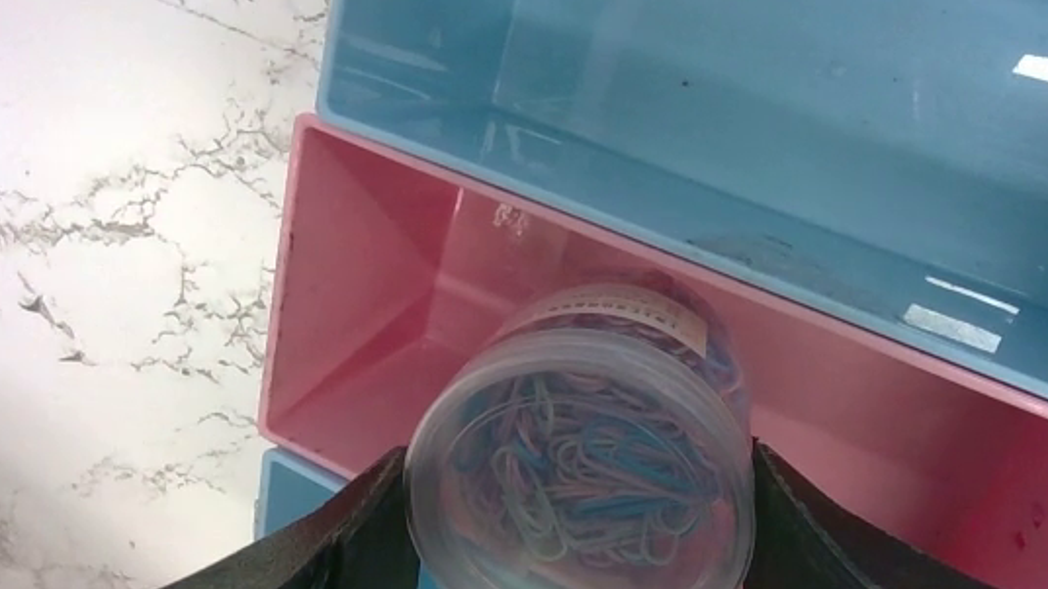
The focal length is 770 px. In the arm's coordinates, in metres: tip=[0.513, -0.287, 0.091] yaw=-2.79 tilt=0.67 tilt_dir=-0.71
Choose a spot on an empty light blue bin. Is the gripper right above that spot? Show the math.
Empty light blue bin: pixel (738, 65)
Spot straight below the gripper: (583, 456)
Offset right in the picture ~ 0.014 m
Offset up in the picture ~ 0.075 m
Picture right, in the arm's axes = (cos(yaw), sin(yaw)) = (cos(-2.79), sin(-2.79)) = (-0.939, -0.344)
Picture up, in the arm's axes = (-sin(yaw), cos(yaw)) = (0.344, -0.939)
Move = offset right * picture right + offset up * picture up = 0.014 * (-0.939, -0.344) + 0.075 * (0.344, -0.939) = (0.013, -0.075) m
Target = tip + move = (0.513, -0.287) + (0.013, -0.075) = (0.526, -0.362) m
Distance to move = sqrt(0.013**2 + (-0.075)**2) = 0.076 m
Lined up (within 0.02 m)? 0.076 >= 0.02, so no
